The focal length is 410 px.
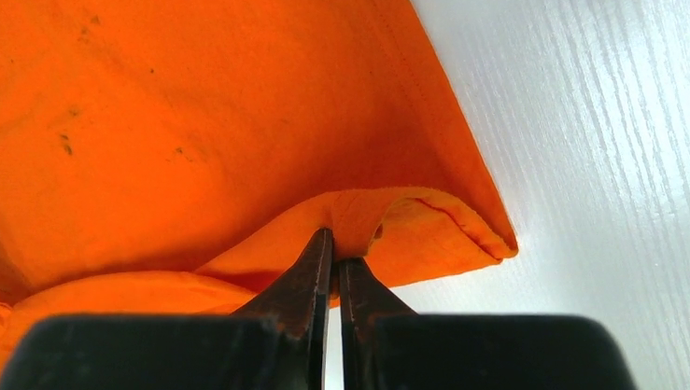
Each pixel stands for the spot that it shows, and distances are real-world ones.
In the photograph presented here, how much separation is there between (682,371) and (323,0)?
0.25m

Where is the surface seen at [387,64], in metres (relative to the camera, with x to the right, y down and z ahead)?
(0.019, -0.060, 0.187)

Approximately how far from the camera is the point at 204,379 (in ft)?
0.10

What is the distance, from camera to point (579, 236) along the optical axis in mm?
190

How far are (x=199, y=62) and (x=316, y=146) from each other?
77 mm

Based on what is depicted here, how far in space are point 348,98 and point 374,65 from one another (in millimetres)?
20

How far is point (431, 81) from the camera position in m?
0.18

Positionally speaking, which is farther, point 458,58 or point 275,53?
point 275,53

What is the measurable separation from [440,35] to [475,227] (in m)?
0.09

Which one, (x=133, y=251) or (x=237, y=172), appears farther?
(x=133, y=251)

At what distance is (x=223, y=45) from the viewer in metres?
0.21

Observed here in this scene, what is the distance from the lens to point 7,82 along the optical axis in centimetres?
26.2

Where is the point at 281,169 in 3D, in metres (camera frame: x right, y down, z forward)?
(-0.035, -0.014, 0.224)

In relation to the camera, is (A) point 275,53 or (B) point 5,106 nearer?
(A) point 275,53

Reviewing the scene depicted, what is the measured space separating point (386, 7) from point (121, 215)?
0.22 meters

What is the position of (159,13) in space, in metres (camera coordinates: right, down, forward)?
(-0.097, -0.095, 0.211)

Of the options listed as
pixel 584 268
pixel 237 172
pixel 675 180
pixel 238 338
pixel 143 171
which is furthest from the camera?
pixel 143 171

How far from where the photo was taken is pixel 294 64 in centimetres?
20.0

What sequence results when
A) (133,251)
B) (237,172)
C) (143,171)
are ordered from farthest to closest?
(133,251) > (143,171) > (237,172)

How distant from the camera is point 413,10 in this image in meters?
0.17

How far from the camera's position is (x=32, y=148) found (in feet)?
0.91

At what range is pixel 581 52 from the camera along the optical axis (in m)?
0.16

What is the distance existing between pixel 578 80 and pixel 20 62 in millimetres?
314
